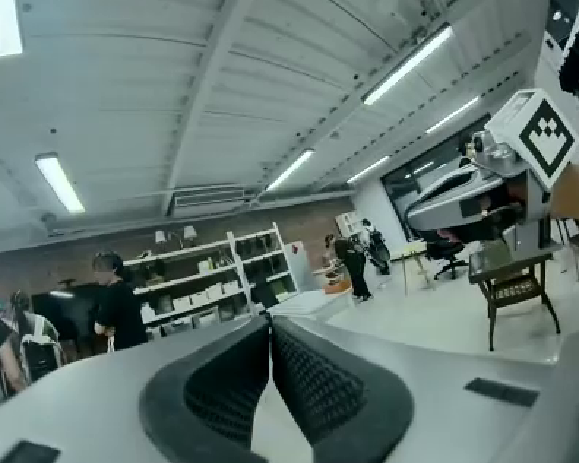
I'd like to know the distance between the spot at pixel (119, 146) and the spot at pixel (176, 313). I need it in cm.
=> Close to 245.4 cm.
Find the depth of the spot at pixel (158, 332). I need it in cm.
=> Around 272.3 cm.
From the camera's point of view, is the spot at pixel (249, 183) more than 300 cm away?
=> yes
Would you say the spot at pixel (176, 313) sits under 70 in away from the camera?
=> no
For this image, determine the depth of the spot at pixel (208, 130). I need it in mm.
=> Around 2361 mm.
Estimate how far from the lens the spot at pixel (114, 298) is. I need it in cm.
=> The depth is 119.9 cm.
